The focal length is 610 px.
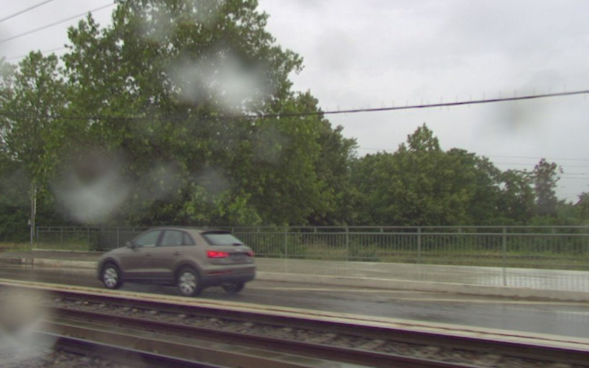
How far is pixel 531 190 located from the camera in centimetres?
8546

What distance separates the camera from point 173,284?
1358 centimetres

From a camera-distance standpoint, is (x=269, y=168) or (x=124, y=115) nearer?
(x=124, y=115)

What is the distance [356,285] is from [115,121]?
13550mm

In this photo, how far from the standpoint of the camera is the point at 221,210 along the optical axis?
24.5 metres

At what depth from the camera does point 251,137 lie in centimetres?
2720

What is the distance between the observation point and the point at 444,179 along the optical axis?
48870mm

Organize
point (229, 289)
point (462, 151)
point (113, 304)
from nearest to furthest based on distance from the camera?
1. point (113, 304)
2. point (229, 289)
3. point (462, 151)

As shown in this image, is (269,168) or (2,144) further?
(2,144)

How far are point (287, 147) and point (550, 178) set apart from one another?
6851 centimetres

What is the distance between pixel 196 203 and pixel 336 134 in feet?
85.7

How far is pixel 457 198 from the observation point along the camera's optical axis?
47852mm

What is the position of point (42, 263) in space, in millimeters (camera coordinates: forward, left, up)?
(24517, 10675, -3253)

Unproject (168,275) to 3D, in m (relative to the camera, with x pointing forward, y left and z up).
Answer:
(13.49, 2.84, -2.01)

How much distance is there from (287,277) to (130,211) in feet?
56.4

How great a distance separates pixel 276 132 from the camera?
27527mm

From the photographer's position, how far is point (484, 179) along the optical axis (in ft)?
237

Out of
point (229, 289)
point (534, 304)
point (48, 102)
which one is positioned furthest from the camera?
point (48, 102)

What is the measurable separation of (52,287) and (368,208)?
3721cm

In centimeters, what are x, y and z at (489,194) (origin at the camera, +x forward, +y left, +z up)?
(7195, -2109, -123)

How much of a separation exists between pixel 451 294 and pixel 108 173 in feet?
61.4

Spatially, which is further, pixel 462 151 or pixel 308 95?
pixel 462 151

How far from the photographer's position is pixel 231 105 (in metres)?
26.5
